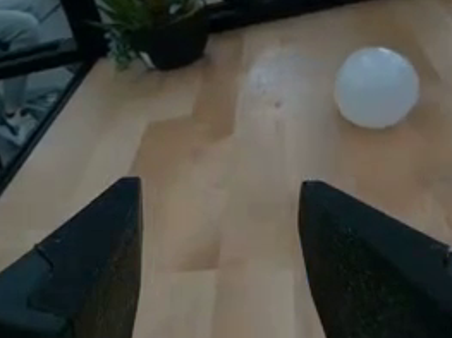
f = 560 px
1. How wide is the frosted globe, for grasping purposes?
5.7 cm
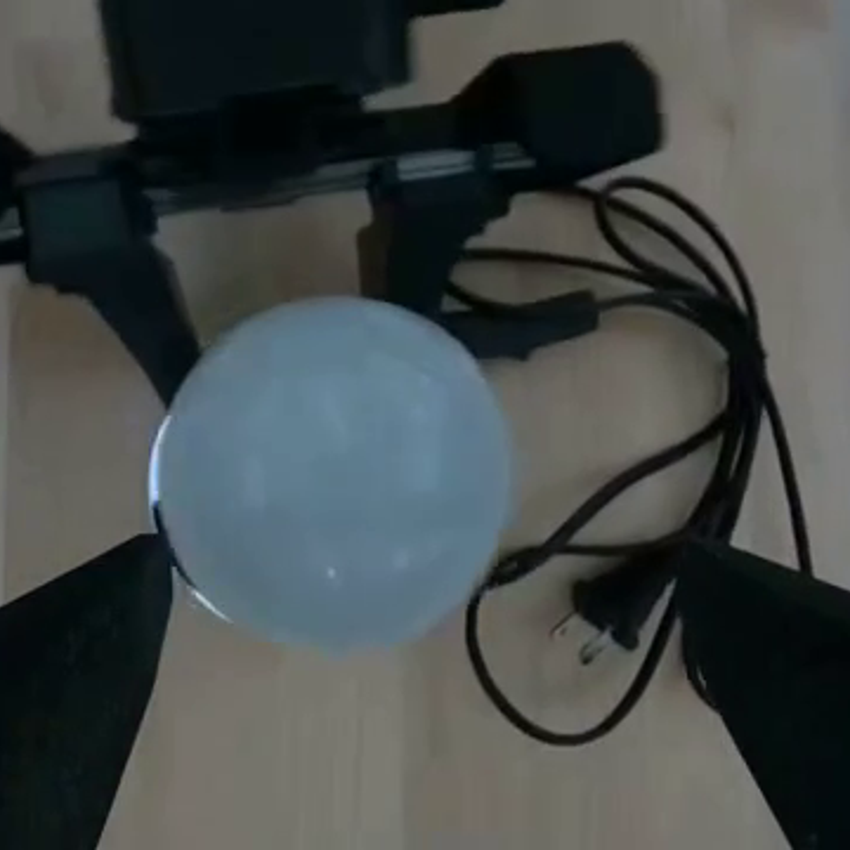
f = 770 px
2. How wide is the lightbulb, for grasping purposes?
5.6 cm
